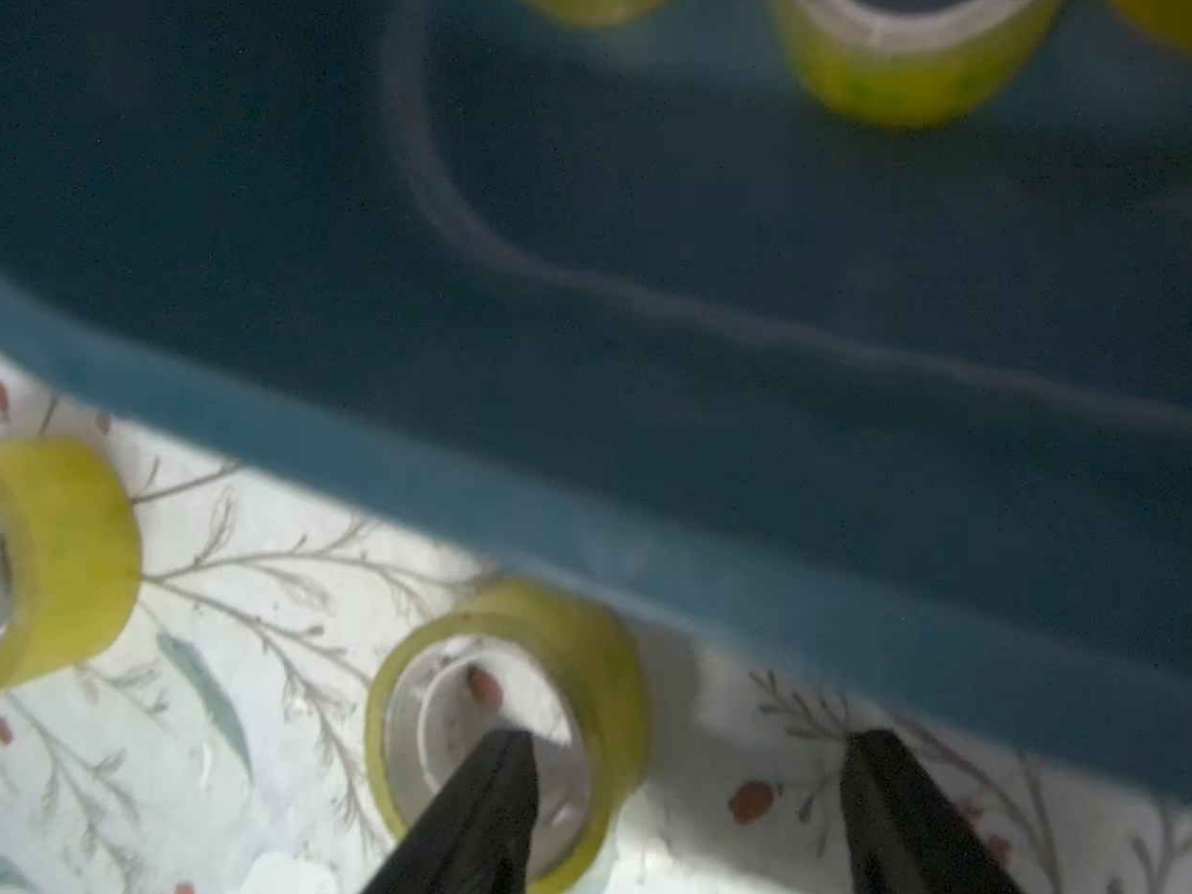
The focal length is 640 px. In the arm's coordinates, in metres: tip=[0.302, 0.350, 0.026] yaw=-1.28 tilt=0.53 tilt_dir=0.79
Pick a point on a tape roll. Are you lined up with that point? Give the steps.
Tape roll: at (39, 582)
Where the gripper would land: (707, 737)
Offset right in the image ~ -0.126 m
Offset up in the image ~ 0.020 m
Image right, in the arm's axes = (cos(yaw), sin(yaw)) = (cos(-1.28), sin(-1.28)) = (0.287, -0.958)
Image up, in the arm's axes = (-sin(yaw), cos(yaw)) = (0.958, 0.287)
Move = offset right * image right + offset up * image up = -0.126 * (0.287, -0.958) + 0.020 * (0.958, 0.287) = (-0.017, 0.126) m
Target = tip + move = (0.302, 0.350) + (-0.017, 0.126) = (0.285, 0.476) m
Length of the move = sqrt((-0.017)**2 + 0.126**2) = 0.127 m
Lined up (within 0.02 m)? 0.127 >= 0.02, so no
